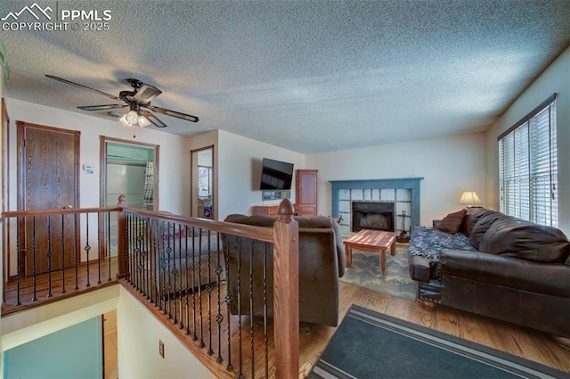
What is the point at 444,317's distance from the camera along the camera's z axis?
81.0 inches

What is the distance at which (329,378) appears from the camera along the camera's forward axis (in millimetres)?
1434

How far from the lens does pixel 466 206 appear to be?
4422 mm

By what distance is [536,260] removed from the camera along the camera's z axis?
1702 mm

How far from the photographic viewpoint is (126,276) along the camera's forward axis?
8.44ft

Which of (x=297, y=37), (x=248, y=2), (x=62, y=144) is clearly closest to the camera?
(x=248, y=2)

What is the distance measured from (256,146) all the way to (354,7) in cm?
370

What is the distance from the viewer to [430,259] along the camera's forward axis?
2203mm

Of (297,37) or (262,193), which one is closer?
(297,37)

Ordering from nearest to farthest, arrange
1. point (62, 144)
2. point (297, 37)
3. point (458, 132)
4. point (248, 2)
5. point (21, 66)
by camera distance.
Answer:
1. point (248, 2)
2. point (297, 37)
3. point (21, 66)
4. point (62, 144)
5. point (458, 132)

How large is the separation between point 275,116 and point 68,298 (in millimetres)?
3407

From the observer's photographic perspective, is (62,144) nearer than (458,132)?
Yes

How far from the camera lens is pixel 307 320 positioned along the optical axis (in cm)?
181

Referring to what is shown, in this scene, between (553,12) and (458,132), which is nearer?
(553,12)

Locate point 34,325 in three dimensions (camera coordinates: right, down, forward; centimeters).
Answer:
(-255, 138, 214)

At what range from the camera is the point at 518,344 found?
1.68 meters

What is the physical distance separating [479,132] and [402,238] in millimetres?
2725

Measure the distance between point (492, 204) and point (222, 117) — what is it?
5.13m

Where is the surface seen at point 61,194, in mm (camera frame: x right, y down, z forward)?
(-3247, 78, 3059)

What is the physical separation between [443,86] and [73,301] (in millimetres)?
4801

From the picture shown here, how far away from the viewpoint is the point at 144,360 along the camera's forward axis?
218cm

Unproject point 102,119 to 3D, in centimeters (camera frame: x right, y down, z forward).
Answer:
(-300, -115, 347)

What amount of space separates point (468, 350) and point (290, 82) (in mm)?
2861
